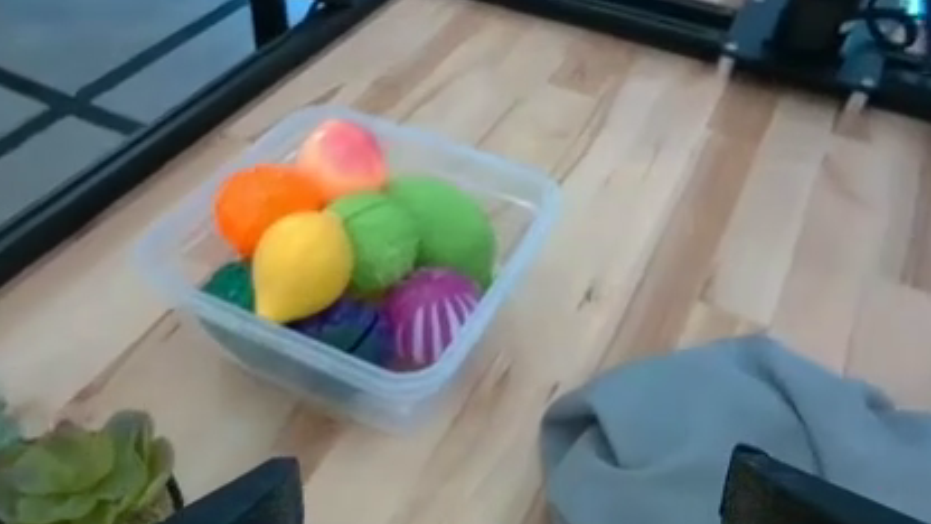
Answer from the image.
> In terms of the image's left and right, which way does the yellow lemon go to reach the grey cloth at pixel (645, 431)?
right
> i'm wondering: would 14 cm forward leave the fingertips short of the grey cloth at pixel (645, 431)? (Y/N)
Y
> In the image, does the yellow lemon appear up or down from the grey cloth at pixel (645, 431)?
up
